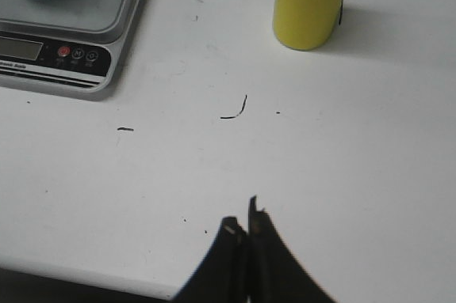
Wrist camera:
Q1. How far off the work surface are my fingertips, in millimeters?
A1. 222 millimeters

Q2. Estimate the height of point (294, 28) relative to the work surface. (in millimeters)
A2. 33 millimeters

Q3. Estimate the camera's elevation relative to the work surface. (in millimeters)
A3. 341 millimeters

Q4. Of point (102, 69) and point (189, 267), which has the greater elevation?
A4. point (102, 69)

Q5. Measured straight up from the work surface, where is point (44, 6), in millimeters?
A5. 37 millimeters

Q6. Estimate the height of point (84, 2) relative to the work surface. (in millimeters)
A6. 37 millimeters

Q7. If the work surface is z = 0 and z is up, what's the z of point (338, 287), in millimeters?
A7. 0 millimeters

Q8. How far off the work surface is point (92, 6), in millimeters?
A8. 37 millimeters

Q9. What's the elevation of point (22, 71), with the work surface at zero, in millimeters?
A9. 20 millimeters

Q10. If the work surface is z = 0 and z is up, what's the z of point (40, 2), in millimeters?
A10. 37 millimeters

